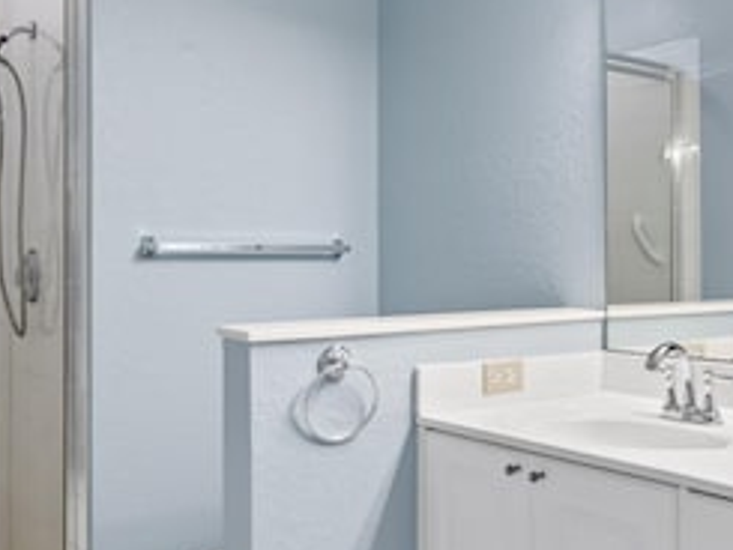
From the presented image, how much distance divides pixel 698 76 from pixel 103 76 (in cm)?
156

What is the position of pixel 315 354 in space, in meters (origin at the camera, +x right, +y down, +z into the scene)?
(-0.08, 0.14, 1.76)

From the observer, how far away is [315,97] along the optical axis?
2.93 m

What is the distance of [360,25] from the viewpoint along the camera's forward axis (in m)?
3.01

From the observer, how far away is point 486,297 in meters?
2.55

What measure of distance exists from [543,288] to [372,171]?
870 mm

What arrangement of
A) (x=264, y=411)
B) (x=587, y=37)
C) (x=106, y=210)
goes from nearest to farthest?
1. (x=264, y=411)
2. (x=587, y=37)
3. (x=106, y=210)

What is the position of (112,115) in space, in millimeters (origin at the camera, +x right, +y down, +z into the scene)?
(-645, -424, 2640)

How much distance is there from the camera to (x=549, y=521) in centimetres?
151

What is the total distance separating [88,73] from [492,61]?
1062 mm

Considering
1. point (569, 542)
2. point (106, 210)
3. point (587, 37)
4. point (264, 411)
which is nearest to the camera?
point (569, 542)

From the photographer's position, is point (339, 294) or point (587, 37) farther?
point (339, 294)

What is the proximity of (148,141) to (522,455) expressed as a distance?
1.54 metres

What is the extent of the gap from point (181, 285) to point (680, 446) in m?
1.56

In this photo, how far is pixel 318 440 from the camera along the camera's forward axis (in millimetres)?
1768

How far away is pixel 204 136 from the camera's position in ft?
9.08

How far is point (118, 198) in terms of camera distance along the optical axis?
8.67 feet

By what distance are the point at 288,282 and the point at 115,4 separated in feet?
2.92

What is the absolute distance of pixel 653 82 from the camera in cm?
202

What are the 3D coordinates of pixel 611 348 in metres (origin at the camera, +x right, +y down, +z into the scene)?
(0.57, 0.17, 2.08)

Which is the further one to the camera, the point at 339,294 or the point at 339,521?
the point at 339,294

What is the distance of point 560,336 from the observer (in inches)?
80.5

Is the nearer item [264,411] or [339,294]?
[264,411]
